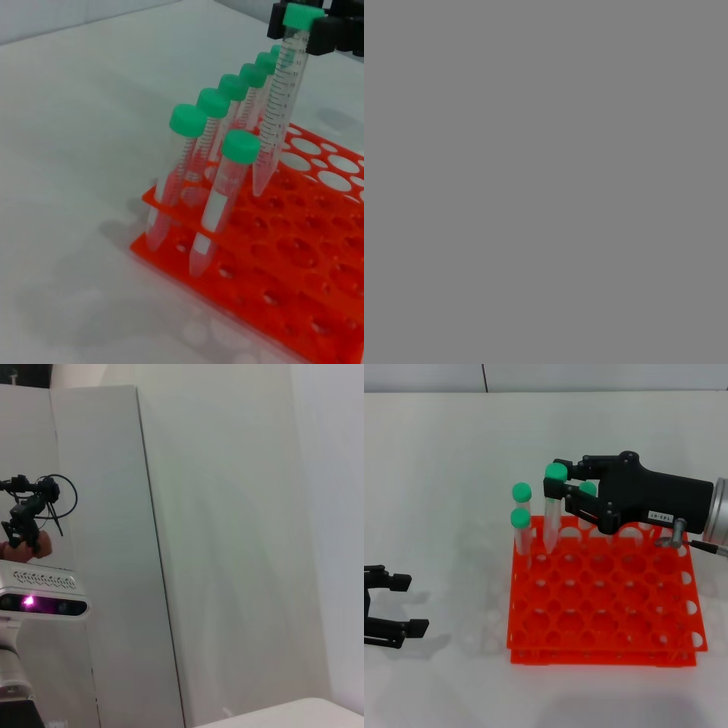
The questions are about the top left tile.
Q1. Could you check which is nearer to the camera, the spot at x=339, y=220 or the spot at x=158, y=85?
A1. the spot at x=339, y=220

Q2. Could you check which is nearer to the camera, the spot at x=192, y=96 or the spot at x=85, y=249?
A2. the spot at x=85, y=249

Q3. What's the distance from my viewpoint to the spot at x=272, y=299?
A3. 31.9 centimeters

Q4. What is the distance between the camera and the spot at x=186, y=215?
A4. 29.1 centimeters

